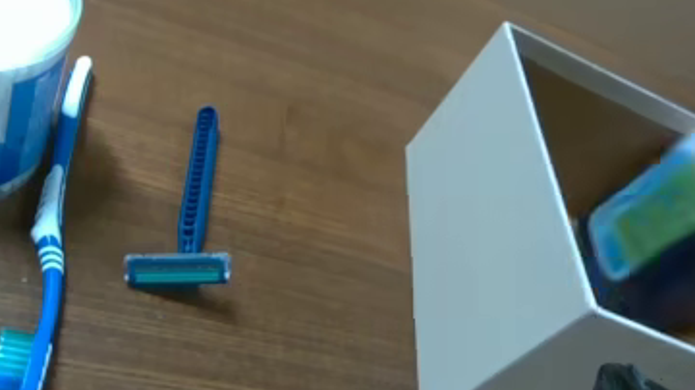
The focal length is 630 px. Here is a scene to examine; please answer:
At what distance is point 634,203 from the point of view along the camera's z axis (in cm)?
38.1

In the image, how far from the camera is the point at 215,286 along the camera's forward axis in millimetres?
273

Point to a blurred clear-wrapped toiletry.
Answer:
(667, 211)

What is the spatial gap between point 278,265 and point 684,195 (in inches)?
8.64

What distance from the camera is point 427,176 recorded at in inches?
14.23

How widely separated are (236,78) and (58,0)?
151 millimetres

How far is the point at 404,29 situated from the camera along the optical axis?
1.691 ft

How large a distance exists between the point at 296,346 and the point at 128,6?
0.230m

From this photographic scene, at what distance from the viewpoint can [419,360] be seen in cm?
30.1

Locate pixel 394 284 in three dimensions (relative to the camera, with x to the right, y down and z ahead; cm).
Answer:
(2.3, 4.6, 32.7)

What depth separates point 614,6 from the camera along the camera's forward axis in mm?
661

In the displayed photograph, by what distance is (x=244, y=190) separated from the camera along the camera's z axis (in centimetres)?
31.8

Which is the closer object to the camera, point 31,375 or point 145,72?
point 31,375

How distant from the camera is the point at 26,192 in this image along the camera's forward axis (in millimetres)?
255

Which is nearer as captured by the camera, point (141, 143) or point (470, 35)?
point (141, 143)

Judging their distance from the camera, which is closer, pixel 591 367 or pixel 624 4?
pixel 591 367

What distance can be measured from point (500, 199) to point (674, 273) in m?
0.138

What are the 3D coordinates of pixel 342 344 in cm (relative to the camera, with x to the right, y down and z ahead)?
(-0.3, 6.8, 28.7)
